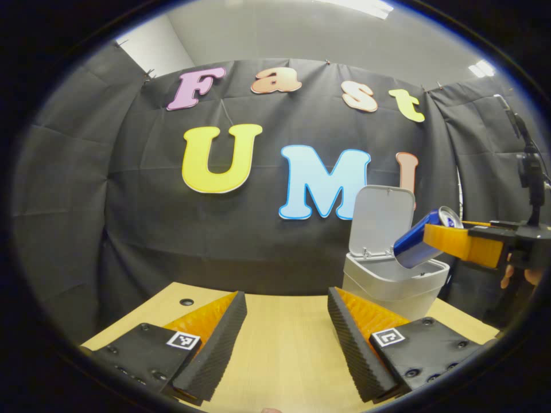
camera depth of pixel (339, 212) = 0.712 m
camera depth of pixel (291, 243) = 0.721 m
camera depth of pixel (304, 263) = 0.721 m
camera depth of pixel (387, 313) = 0.082 m
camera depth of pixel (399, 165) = 0.747 m
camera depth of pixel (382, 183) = 0.741 m
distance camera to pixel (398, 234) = 0.447 m
